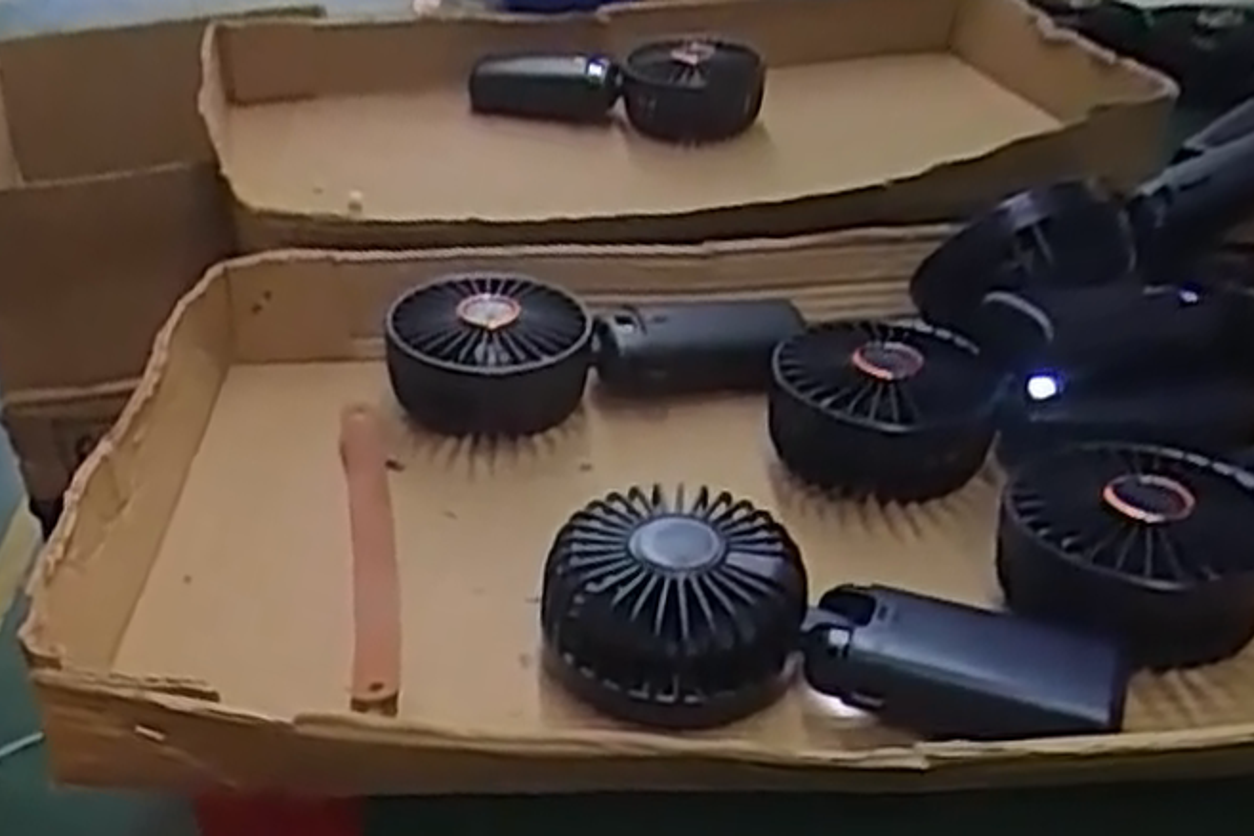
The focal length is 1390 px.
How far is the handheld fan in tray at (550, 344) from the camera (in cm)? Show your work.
Endpoints: (385, 324), (803, 324)
Real size ≈ 18.7 cm
Apparent size = 803 - 385 = 418 px
Distance = focal length * real size / apparent size = 1390 * 18.7 / 418 = 62.2 cm
